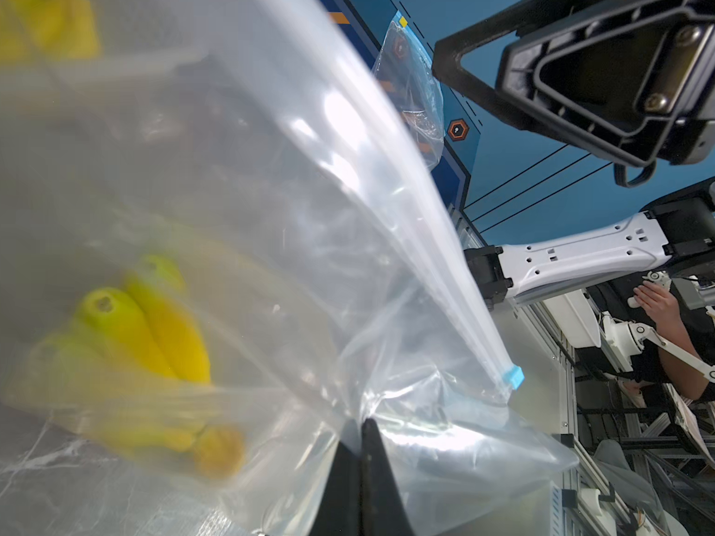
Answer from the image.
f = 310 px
Q: Compared with the spot at (619, 467), is the spot at (711, 112) farther from the camera? Answer yes or no.
A: No
Q: What's the camera depth reading for the spot at (695, 111)? (in centimeters) Leave out the unit.
A: 13.2
Q: Tell me which of the spot at (657, 105) and the spot at (12, 519) is more distant from the lens.
A: spot at (12, 519)
Q: Next, the distance between the spot at (18, 438) and the spot at (695, 111). (in centimeters) Leave out the unit.
A: 42.2
Q: Is the spot at (534, 336) farther from the camera than the spot at (18, 438), or is it the other way around?
A: spot at (534, 336)
Q: Give me the direct distance from the spot at (657, 105) to the spot at (12, 519). (in centimeters) Leave out the unit.
A: 41.4
